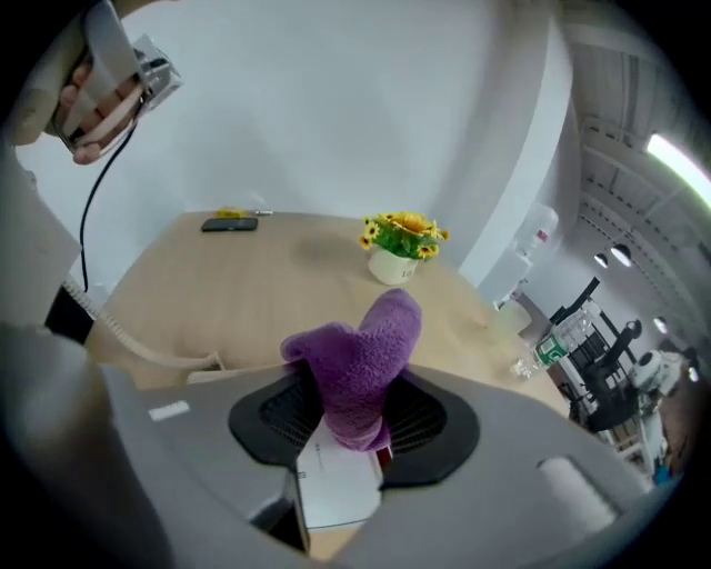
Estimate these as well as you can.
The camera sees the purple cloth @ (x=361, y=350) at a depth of 7.3 centimetres.
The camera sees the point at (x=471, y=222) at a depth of 83.0 centimetres.
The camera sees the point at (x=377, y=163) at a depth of 63.1 centimetres.
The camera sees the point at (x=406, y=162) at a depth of 66.3 centimetres.
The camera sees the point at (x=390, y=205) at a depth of 79.0 centimetres.
